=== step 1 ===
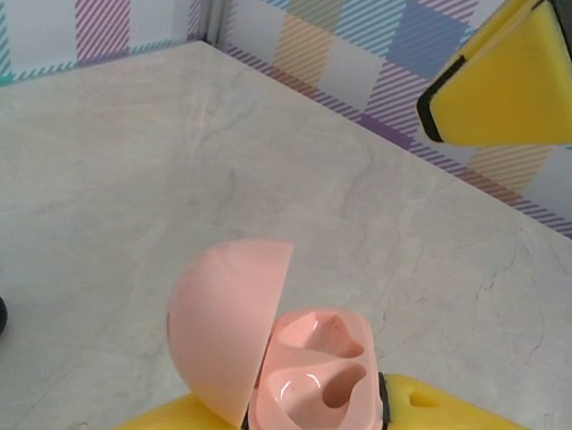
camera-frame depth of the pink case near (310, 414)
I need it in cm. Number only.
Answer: 7.5
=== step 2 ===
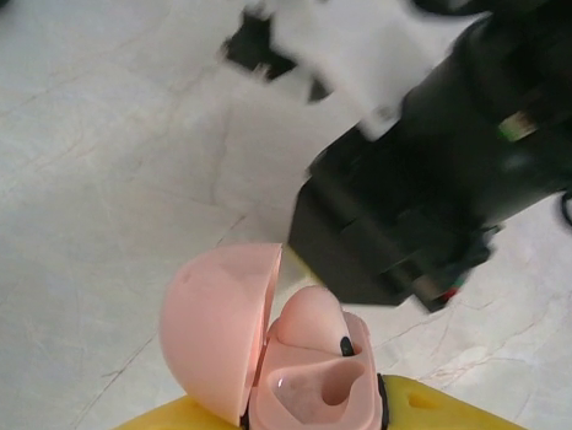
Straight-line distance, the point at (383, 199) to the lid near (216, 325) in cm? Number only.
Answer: 9.4
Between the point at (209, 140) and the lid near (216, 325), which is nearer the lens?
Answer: lid near (216, 325)
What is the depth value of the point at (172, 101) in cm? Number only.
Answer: 27.2
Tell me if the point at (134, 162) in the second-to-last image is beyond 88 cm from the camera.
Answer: No.
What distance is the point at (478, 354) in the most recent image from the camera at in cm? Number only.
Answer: 27.8
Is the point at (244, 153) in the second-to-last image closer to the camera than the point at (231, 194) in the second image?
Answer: No.
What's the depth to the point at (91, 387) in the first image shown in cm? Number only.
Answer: 29.7
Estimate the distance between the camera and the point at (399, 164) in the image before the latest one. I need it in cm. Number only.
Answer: 62.0
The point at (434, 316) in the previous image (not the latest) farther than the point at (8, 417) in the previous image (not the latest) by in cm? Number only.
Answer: 14.6
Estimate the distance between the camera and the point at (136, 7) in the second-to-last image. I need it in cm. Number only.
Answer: 67.2
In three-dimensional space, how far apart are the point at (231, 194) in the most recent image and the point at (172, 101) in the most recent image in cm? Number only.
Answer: 6.3
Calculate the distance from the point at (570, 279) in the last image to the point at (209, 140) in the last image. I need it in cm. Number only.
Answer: 27.8
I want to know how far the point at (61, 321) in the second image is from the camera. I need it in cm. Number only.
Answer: 20.0
